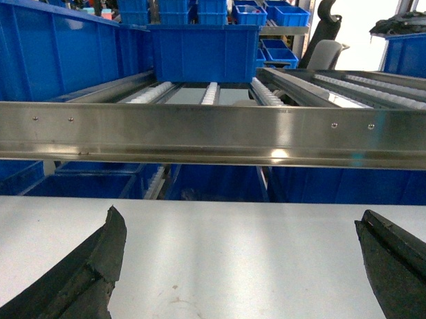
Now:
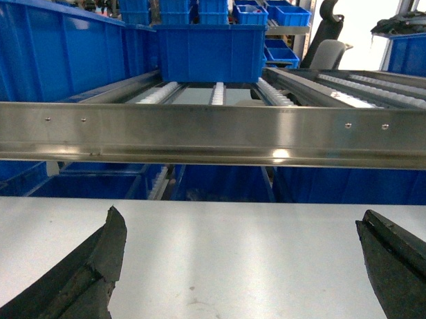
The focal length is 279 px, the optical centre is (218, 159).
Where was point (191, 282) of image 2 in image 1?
[175, 280]
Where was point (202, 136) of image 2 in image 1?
[189, 135]
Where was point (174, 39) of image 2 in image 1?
[168, 39]
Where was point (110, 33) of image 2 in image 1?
[102, 33]
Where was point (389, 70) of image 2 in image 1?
[384, 71]
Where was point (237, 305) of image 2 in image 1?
[219, 304]
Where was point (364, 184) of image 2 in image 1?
[357, 184]
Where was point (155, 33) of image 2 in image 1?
[149, 33]
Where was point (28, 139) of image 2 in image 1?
[16, 138]
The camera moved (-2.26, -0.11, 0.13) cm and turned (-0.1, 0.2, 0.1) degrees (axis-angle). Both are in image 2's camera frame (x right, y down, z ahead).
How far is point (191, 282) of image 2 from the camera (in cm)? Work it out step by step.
Match in image 1: (175, 280)
Lens distortion: small
Corrected for the turn = (175, 280) rotated by (0.1, -0.2, -0.1) degrees = (174, 280)
Parallax in x = 174 - 191 = -17 px
Pixels from centre = 174 - 218 = -44 px
Depth = (focal length · move right - pixels from centre · move ahead) / parallax = (279 · (-2.26) - (-44) · 0.13) / (-17) = (-630.54 - (-5.72)) / (-17) = -624.82 / (-17) = 36.8 cm
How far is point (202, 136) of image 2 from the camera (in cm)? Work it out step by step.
Match in image 1: (189, 135)
Lens distortion: small
Corrected for the turn = (189, 135) rotated by (0.1, -0.2, -0.1) degrees = (188, 135)
Parallax in x = 188 - 202 = -14 px
Pixels from centre = 188 - 218 = -30 px
Depth = (focal length · move right - pixels from centre · move ahead) / parallax = (279 · (-2.26) - (-30) · 0.13) / (-14) = (-630.54 - (-3.9)) / (-14) = -626.64 / (-14) = 44.8 cm
